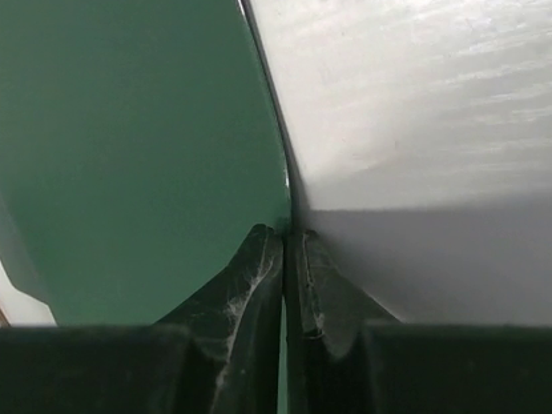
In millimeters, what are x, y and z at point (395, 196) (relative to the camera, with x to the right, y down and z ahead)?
(28, -2, 119)

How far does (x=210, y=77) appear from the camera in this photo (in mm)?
150

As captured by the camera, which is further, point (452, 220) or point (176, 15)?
point (176, 15)

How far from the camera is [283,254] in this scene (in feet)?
0.38

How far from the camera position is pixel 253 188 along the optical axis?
0.510ft

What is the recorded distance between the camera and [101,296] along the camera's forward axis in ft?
0.95

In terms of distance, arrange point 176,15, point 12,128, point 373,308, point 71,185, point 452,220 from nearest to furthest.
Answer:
point 373,308
point 452,220
point 176,15
point 71,185
point 12,128

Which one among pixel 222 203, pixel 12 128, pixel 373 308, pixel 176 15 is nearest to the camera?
pixel 373 308

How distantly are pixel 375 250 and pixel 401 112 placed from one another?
0.04 meters

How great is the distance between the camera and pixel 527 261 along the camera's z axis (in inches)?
3.96

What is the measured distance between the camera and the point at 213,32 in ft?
0.46

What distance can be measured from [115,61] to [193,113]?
4.4 cm

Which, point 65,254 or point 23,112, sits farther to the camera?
point 65,254

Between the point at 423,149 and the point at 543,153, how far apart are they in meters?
0.02

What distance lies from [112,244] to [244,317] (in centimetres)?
18.4

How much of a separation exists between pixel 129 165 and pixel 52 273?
165mm

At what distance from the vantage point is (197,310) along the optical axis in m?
0.09

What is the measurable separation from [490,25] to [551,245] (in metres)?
0.04

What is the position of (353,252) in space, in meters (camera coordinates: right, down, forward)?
(0.021, 0.012, 0.137)

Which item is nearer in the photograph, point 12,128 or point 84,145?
point 84,145

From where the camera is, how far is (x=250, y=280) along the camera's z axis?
0.10m

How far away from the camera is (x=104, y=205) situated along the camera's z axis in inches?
9.50

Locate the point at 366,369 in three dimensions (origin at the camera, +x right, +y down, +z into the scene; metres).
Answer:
(0.006, 0.010, 0.033)
